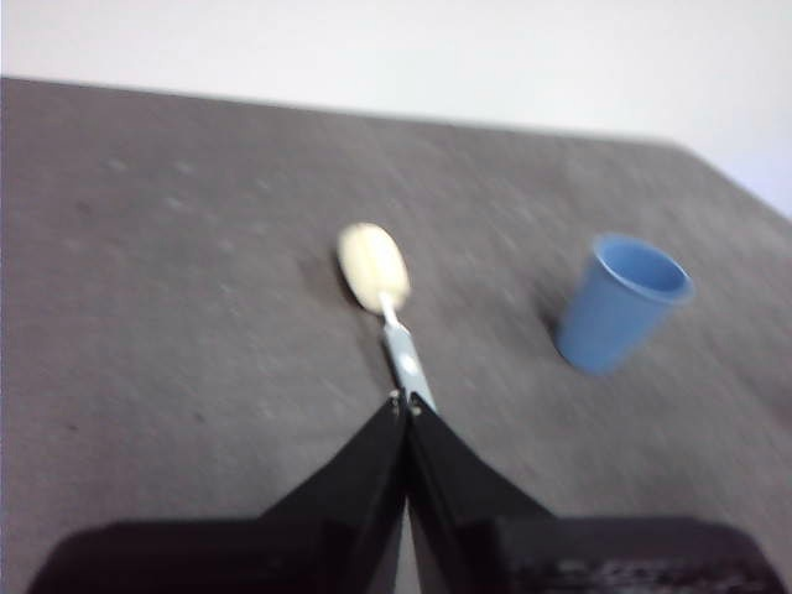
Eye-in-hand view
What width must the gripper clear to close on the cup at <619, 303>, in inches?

I'd estimate 2.9 in.

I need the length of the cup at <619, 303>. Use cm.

close to 12.3 cm

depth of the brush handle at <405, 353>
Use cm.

About 43.8 cm.

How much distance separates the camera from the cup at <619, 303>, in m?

Roughly 0.452 m from the viewpoint.

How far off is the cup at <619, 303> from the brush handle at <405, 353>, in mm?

They're about 177 mm apart.

